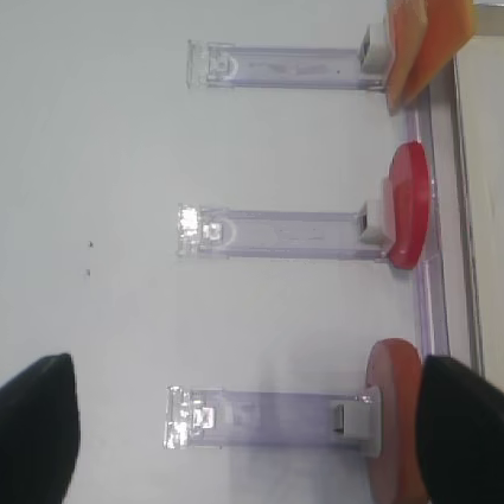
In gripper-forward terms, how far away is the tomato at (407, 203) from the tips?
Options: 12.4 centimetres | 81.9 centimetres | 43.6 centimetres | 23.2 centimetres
23.2 centimetres
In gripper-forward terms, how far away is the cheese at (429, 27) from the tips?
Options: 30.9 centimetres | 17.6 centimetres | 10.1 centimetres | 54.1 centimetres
30.9 centimetres
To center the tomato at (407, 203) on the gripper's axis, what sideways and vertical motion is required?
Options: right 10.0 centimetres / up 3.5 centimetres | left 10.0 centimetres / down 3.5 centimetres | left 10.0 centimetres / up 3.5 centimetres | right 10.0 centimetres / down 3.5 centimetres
right 10.0 centimetres / down 3.5 centimetres
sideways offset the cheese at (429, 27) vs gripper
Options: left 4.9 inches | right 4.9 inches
right 4.9 inches
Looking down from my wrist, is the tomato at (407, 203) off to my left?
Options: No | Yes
No
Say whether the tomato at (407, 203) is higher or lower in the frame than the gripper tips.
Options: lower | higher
higher
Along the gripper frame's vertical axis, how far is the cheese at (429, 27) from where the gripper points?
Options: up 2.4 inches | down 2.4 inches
up 2.4 inches
